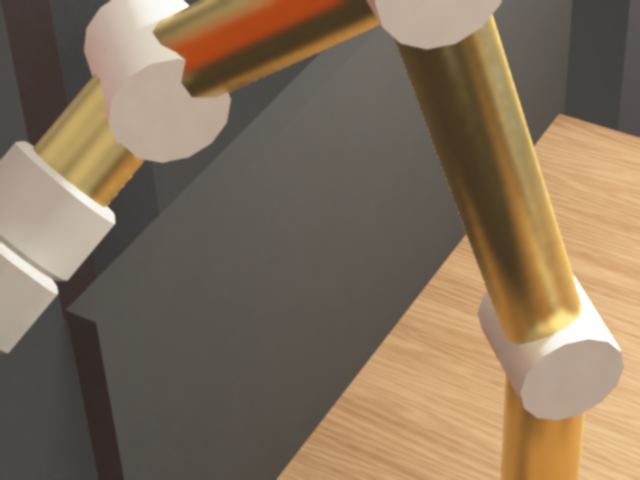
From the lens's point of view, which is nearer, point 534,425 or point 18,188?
point 18,188

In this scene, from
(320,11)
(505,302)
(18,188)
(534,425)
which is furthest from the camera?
(534,425)

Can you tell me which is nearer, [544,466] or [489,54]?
[489,54]

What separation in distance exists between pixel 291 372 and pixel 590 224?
342 mm

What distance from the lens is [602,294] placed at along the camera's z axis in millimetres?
1273

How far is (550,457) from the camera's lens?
98.9cm

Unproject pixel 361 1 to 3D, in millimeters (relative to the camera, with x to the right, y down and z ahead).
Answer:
(19, -110, 760)

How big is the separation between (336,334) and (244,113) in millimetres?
1821

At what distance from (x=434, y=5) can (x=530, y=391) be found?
0.275m

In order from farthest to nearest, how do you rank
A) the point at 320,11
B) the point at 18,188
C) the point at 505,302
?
1. the point at 505,302
2. the point at 18,188
3. the point at 320,11

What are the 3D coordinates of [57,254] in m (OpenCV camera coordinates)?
(-0.132, 0.007, 0.835)

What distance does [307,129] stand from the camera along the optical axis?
101.6cm

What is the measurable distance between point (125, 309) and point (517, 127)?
9.15 inches

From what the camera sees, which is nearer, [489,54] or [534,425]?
[489,54]

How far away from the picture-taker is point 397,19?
2.431 feet

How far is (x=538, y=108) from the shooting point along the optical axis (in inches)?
54.88

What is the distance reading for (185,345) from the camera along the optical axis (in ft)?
3.159

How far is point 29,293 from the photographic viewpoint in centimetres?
81.7

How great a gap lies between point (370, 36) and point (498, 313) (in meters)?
0.227

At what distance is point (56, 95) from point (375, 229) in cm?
116.2

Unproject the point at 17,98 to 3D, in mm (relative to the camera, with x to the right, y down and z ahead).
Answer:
(-551, -258, 3012)

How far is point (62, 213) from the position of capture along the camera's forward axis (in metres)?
0.828

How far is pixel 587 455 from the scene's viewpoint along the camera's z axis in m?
1.150
